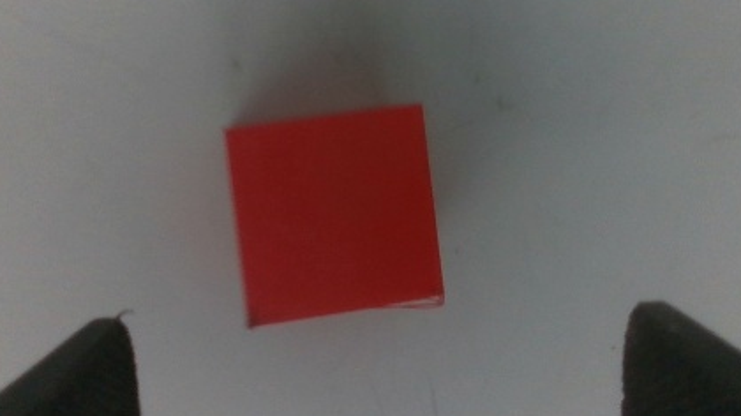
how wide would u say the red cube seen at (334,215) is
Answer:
5.0 cm
